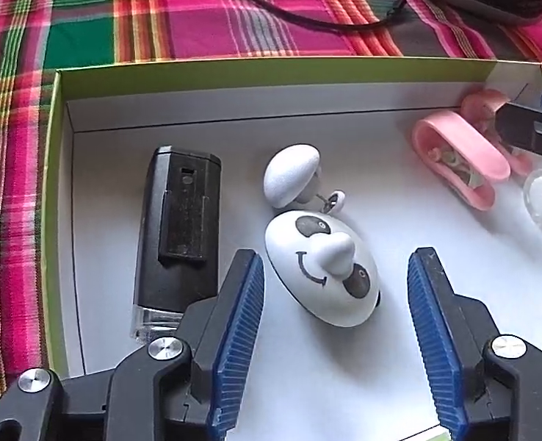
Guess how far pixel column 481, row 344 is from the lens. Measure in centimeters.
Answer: The depth is 7.8 cm.
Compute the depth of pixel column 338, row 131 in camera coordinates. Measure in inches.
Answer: Roughly 7.9 in from the viewpoint.
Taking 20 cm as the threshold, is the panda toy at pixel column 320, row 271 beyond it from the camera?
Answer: Nope.
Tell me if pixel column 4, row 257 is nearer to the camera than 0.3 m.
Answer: Yep.
